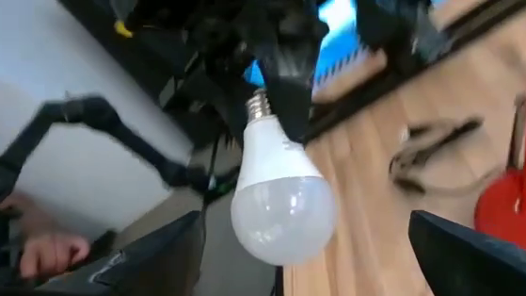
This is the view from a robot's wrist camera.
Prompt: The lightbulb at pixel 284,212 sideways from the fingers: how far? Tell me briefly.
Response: Roughly 0.009 metres left.

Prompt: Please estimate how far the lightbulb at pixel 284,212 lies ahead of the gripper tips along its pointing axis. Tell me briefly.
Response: It's 0.031 metres.

